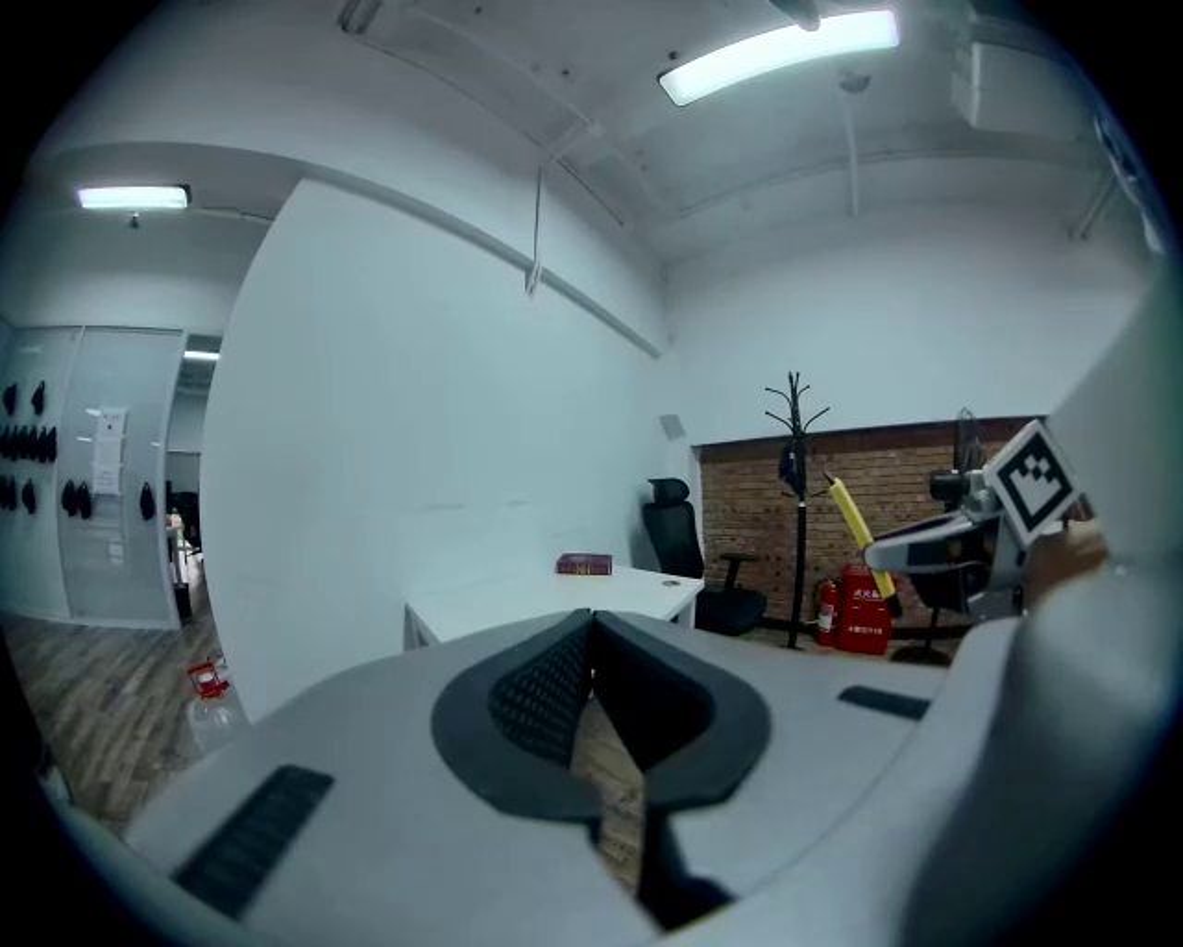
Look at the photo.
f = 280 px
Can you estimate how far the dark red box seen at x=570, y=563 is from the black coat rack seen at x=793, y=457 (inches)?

Approximately 56.1 inches.

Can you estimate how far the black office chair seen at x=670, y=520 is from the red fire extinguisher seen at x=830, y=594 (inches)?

Approximately 50.4 inches.

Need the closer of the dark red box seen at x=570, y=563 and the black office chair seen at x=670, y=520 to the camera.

The dark red box.

